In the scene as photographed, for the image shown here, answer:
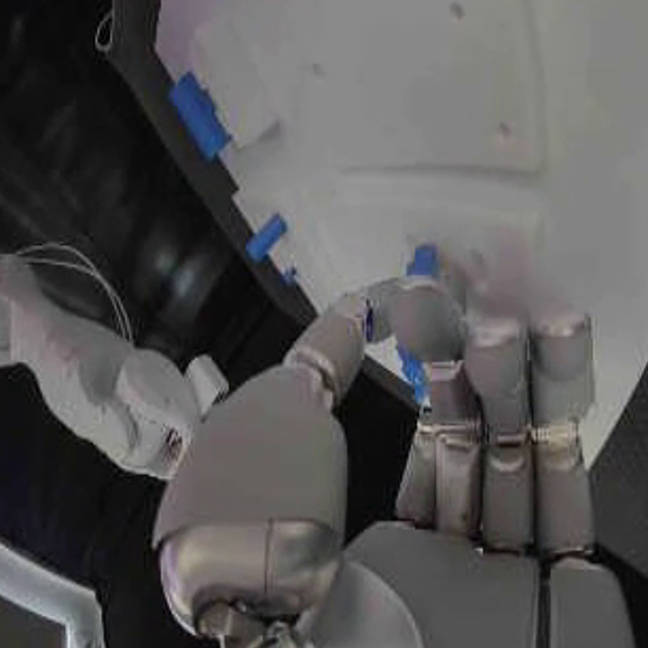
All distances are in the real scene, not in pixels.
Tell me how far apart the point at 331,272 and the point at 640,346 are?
0.23m

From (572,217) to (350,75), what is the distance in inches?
3.67

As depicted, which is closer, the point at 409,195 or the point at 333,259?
the point at 409,195

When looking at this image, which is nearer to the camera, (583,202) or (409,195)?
(583,202)

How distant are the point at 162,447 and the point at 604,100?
1.214 feet

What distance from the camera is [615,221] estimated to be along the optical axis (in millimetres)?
57

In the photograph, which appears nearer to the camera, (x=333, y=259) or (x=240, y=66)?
(x=240, y=66)

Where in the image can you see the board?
(509,43)

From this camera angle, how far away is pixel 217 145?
0.22 m

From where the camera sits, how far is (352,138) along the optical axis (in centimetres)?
12.7

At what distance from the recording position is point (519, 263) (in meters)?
0.09

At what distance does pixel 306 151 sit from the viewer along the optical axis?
6.77 inches

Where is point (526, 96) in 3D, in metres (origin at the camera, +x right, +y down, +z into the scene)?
(0.051, -0.052, 0.057)

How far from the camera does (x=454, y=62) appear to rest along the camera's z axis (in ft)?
0.22

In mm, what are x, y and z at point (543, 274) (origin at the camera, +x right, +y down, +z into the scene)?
(84, -18, 91)

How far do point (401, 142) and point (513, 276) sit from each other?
0.06 m

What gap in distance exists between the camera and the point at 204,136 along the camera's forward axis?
212 millimetres

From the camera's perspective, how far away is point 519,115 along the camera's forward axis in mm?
62
